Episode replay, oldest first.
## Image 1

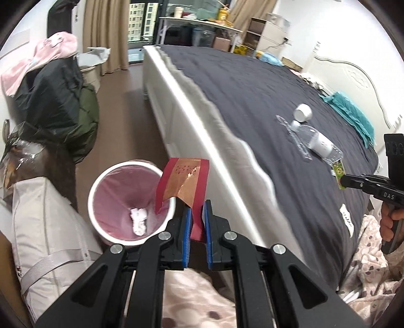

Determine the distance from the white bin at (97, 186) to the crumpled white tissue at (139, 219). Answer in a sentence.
I get 23.4 centimetres.
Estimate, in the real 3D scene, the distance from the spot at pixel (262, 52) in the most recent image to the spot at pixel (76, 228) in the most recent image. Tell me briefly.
About 224.7 centimetres, straight-line.
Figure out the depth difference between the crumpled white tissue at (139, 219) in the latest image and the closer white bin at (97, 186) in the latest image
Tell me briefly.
Close to 16.7 centimetres.
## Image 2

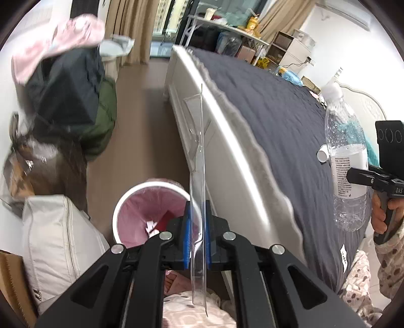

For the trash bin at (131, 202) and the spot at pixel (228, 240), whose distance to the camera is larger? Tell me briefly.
the trash bin at (131, 202)
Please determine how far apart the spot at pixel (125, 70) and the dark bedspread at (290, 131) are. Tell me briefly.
Best guess: 168.9 centimetres.
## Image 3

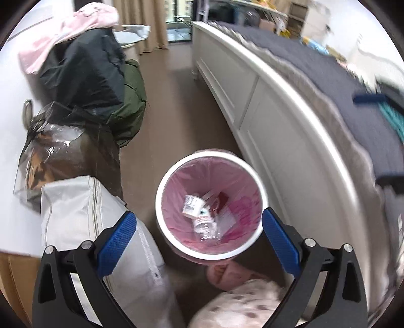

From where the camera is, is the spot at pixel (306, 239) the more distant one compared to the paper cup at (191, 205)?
No
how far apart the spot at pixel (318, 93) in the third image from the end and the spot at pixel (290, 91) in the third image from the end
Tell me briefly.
Roughly 95.2 centimetres.
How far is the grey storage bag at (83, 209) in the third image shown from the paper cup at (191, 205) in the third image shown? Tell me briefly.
About 31.3 centimetres, straight-line.
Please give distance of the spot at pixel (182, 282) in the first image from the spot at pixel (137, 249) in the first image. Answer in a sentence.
It's about 15.2 centimetres.
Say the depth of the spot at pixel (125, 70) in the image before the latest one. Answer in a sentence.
I'd say 130.2 centimetres.
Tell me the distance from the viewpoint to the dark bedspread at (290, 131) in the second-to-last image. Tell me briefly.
Roughly 52.0 centimetres.
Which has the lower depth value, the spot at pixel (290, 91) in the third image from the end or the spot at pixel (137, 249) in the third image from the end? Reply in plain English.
Looks like the spot at pixel (137, 249) in the third image from the end.
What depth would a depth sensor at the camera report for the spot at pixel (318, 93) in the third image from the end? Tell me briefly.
Close to 119.5 centimetres.
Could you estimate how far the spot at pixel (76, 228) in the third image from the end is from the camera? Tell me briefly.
Close to 28.4 centimetres.
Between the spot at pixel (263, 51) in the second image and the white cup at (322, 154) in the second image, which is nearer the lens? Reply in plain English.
Looks like the white cup at (322, 154) in the second image.
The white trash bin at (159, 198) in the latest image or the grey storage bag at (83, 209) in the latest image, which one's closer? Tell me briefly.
Should be the grey storage bag.
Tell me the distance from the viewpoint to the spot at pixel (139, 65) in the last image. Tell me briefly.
Close to 117.8 centimetres.
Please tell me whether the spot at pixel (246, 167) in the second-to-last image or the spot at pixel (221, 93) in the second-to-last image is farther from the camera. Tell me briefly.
Farther: the spot at pixel (221, 93) in the second-to-last image
